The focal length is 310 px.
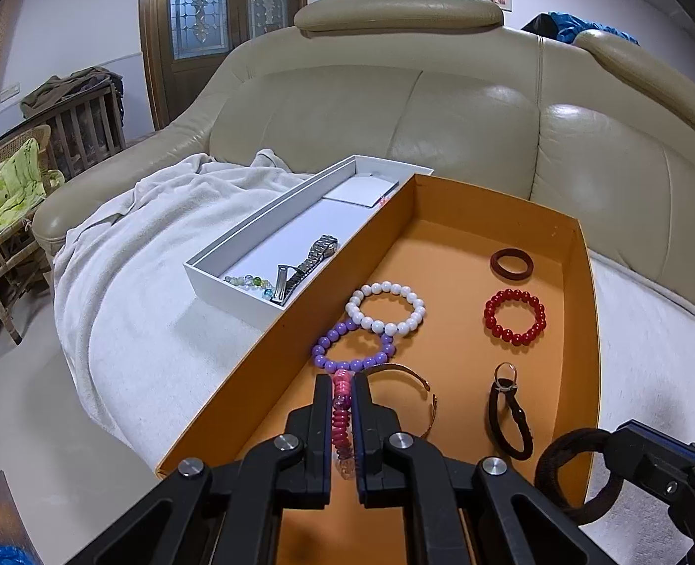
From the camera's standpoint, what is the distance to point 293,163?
54.0 centimetres

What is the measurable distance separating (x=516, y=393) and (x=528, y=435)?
0.049 metres

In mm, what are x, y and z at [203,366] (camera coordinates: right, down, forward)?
(-119, 68, 225)

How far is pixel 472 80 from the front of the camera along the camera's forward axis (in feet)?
1.522

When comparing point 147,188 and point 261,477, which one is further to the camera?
point 147,188

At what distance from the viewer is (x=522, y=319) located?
0.237 m

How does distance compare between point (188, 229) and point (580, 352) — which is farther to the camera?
point (188, 229)

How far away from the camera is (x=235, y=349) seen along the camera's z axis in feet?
0.770

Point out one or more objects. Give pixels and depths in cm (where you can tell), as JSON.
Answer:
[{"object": "metal watch", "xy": [309, 261], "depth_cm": 30.1}, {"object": "white tray", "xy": [218, 273]}, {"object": "white bracelet", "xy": [384, 308]}, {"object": "pink bead bracelet", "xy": [340, 422]}, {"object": "white blanket", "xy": [153, 281], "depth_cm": 30.4}, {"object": "brown ring", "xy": [512, 264]}]

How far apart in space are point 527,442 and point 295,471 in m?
0.148

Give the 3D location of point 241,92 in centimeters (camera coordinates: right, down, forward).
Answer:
(-26.2, -49.1, 63.5)

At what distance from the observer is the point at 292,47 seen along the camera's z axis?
644 mm

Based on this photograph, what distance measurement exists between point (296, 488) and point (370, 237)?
22.6cm

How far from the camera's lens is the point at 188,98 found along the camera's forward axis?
7.216 feet

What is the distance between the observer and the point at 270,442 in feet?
0.245

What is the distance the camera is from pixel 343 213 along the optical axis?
38.8 cm

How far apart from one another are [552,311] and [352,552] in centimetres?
26.0
